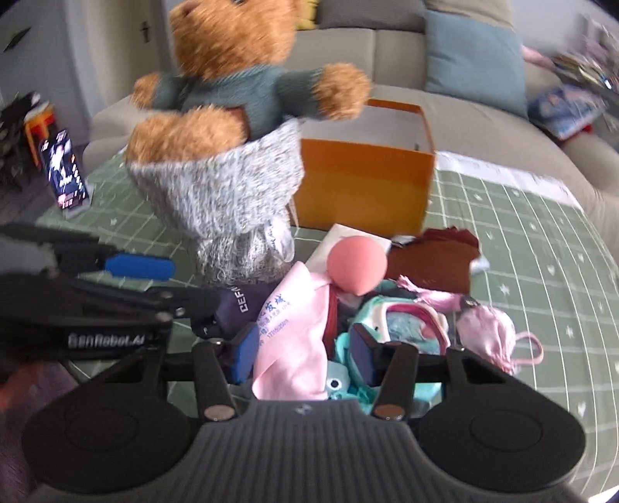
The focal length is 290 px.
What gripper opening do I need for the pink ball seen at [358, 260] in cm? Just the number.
5
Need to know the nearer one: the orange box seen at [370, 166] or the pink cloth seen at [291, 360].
pink cloth
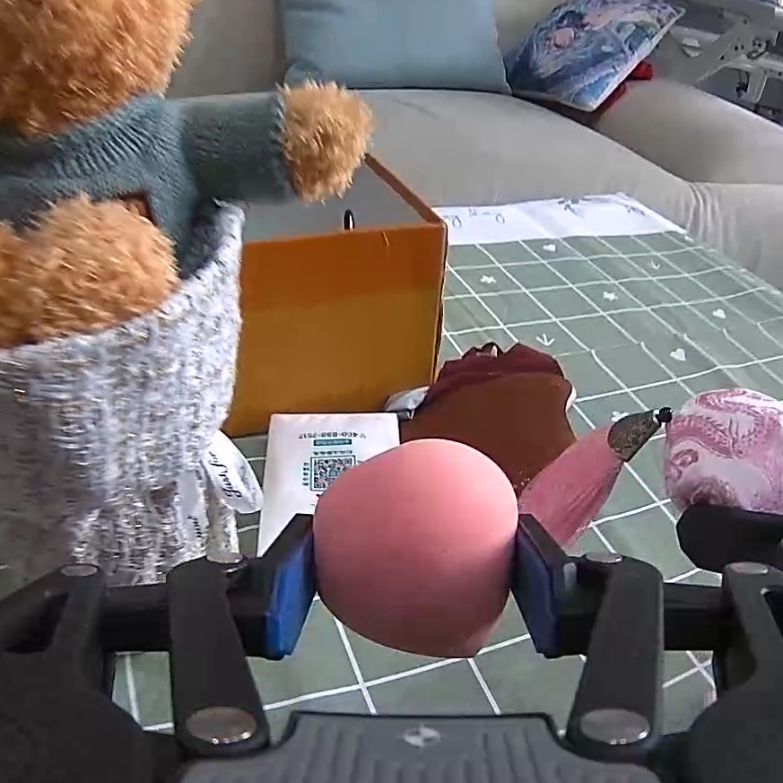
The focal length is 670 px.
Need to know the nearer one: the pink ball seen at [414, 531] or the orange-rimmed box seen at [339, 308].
pink ball
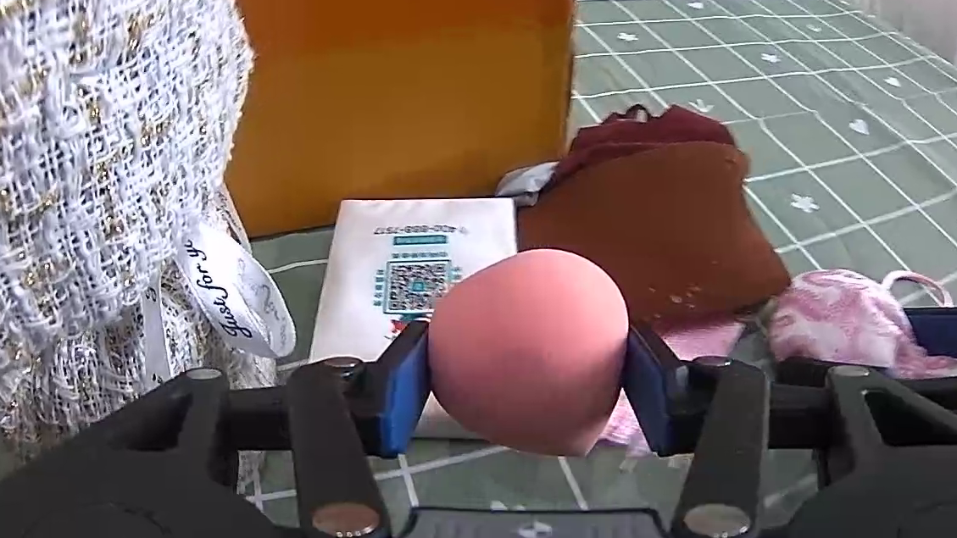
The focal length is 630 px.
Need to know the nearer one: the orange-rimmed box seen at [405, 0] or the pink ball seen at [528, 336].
pink ball
